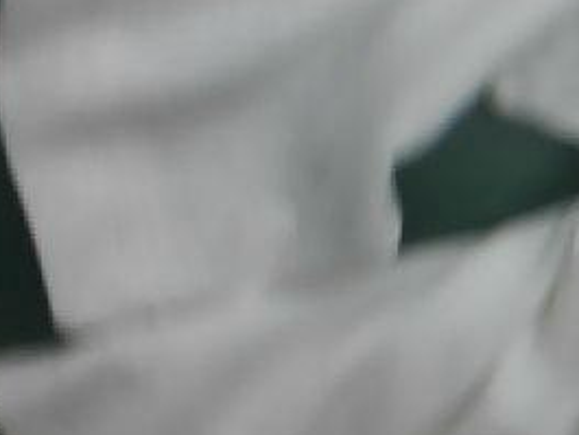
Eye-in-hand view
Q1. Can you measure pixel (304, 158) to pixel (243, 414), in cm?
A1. About 5.3 cm

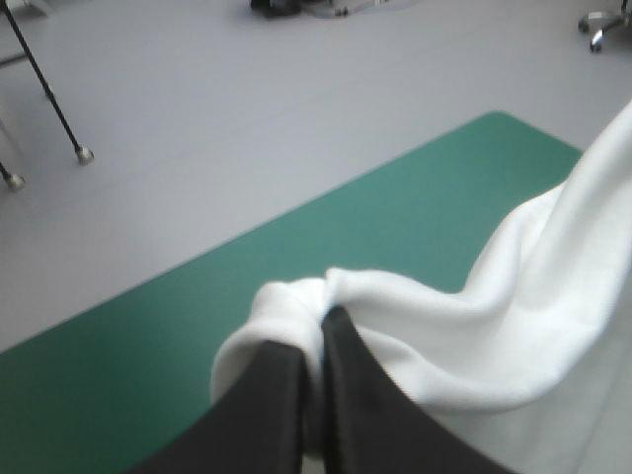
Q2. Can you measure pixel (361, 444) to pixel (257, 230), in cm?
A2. About 80.0 cm

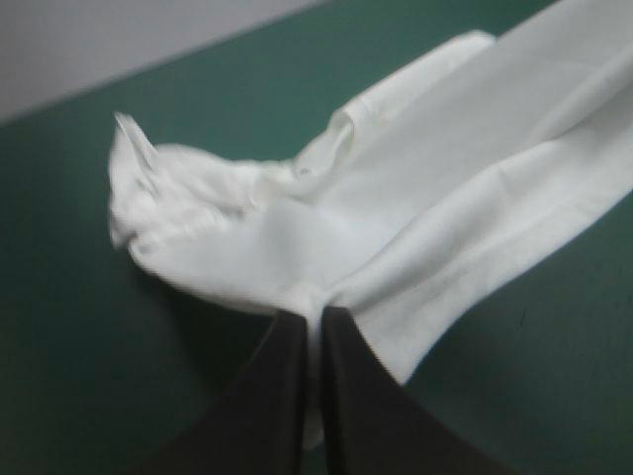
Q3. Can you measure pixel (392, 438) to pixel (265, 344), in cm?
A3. About 3.6 cm

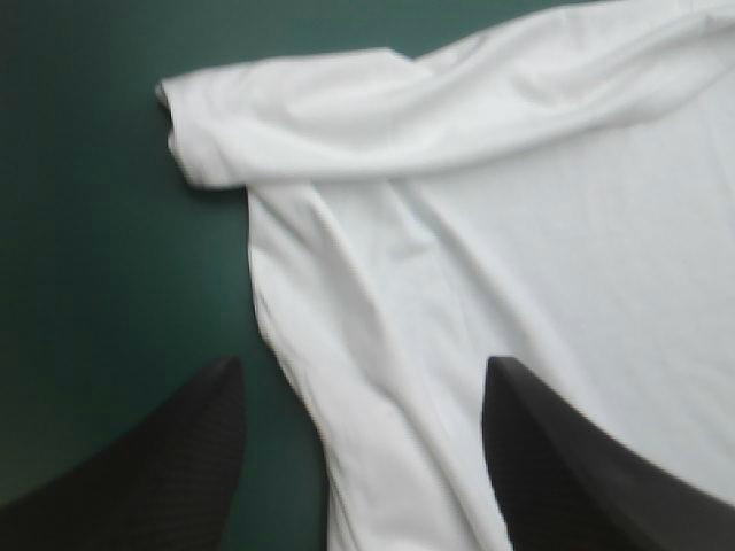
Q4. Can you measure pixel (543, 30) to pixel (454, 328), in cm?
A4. About 21.4 cm

